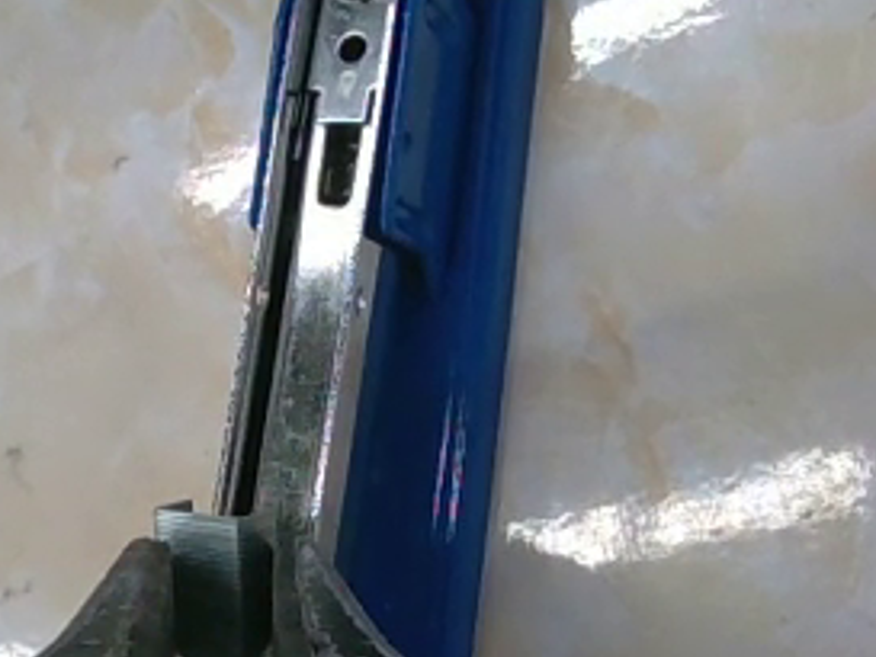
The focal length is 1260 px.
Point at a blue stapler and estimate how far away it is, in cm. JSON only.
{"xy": [364, 421], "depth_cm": 17.0}
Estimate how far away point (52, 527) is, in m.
0.21
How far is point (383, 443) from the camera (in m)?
0.17
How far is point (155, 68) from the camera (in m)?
0.21
